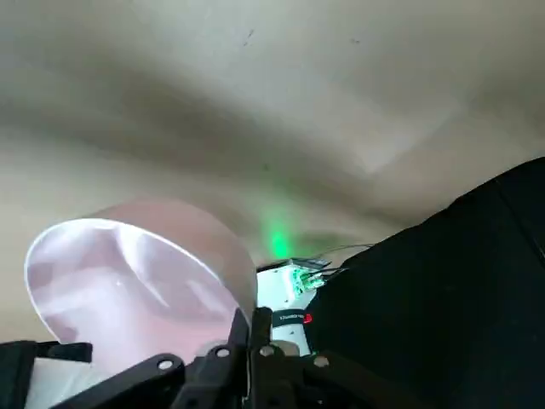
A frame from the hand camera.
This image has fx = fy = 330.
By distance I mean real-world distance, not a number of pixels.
how far away is pixel column 370, row 160 from pixel column 111, row 139
about 0.36 meters

From this vantage point, how far off is pixel column 161, row 154?
about 0.41 meters

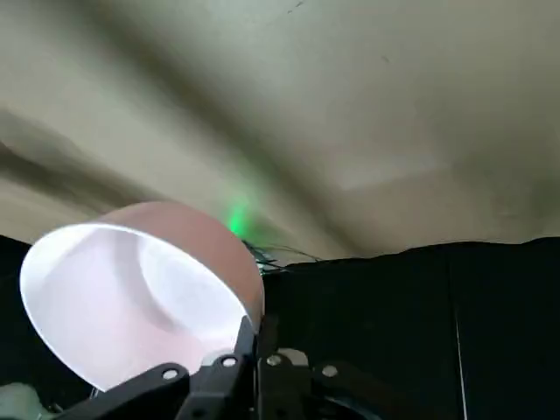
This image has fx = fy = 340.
how far away is pixel column 450, row 110 from pixel column 542, row 99
about 0.09 meters

From this vantage point, how far off is pixel column 475, row 38?
about 0.32 meters

